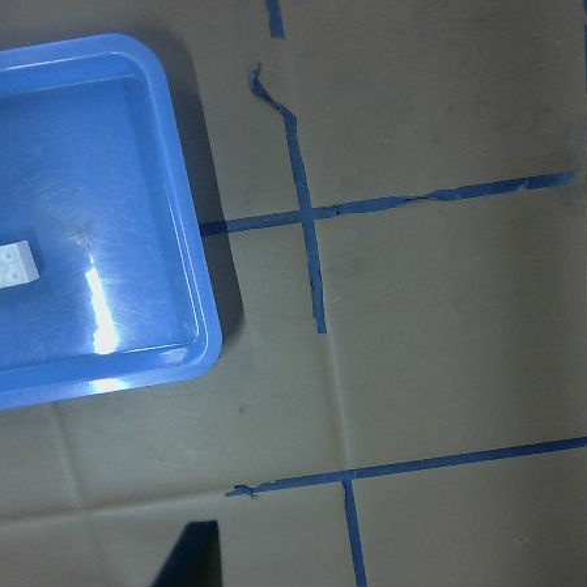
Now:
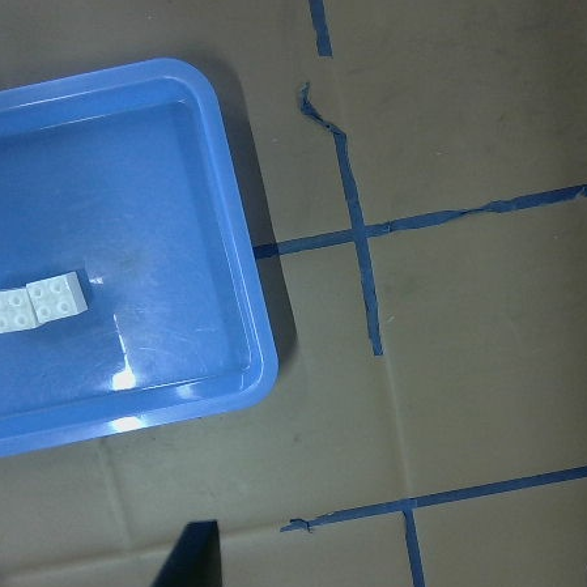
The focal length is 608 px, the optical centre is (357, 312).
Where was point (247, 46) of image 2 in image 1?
[199, 24]
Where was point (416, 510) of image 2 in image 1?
[355, 481]
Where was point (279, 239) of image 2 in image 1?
[227, 217]
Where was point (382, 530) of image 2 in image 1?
[322, 498]
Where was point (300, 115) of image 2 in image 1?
[250, 95]
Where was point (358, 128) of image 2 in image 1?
[308, 112]
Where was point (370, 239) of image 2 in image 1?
[317, 221]
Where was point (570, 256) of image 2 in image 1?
[511, 247]
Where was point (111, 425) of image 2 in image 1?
[62, 391]
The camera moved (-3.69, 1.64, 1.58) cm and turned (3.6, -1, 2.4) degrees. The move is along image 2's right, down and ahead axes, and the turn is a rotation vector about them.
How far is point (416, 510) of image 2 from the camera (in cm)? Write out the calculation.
Same point in image 1: (355, 481)
Lens distortion: small
Without the rotation = (355, 481) rotated by (-3.6, 1, -2.4) degrees = (374, 523)
Parallax in x = 374 − 416 = -42 px
Pixels from centre = 374 − 357 = 17 px
Depth = (focal length × move right − pixels from centre × move ahead) / parallax = (608 × (-3.69) − 17 × 1.58) / (-42) = (-2243.52 − 26.86) / (-42) = -2270.38 / (-42) = 54.1 cm
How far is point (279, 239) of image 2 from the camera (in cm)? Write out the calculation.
Same point in image 1: (227, 217)
Lens distortion: small
Without the rotation = (227, 217) rotated by (-3.6, 1, -2.4) degrees = (236, 261)
Parallax in x = 236 − 279 = -43 px
Pixels from centre = 236 − 357 = -121 px
Depth = (focal length × move right − pixels from centre × move ahead) / parallax = (608 × (-3.69) − (-121) × 1.58) / (-43) = (-2243.52 − (-191.18)) / (-43) = -2052.34 / (-43) = 47.7 cm
